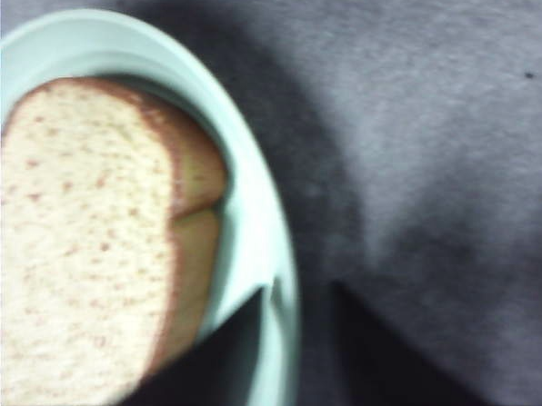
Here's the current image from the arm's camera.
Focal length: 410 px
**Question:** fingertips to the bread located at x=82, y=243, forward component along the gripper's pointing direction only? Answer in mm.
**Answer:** 26 millimetres

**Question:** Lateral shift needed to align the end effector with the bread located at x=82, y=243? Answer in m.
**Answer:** 0.077 metres to the left

